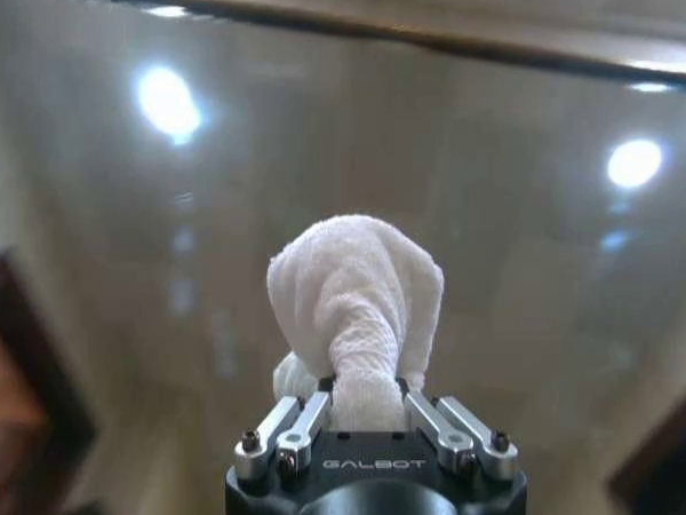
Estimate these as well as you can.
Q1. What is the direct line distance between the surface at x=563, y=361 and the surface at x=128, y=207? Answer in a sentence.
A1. It comes to 1.65 meters.

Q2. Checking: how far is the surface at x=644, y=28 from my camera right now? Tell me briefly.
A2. About 0.82 meters.

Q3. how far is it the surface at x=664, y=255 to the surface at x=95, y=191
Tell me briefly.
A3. approx 1.86 meters

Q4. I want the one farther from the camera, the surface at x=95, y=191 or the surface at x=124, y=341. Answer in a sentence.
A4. The surface at x=124, y=341 is further away.

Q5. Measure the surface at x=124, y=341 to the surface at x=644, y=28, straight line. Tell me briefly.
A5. Around 2.00 meters, point to point.

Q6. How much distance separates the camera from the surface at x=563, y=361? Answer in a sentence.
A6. The camera is 1.41 meters from the surface at x=563, y=361.

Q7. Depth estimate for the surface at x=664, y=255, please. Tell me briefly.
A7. Around 1.13 meters.

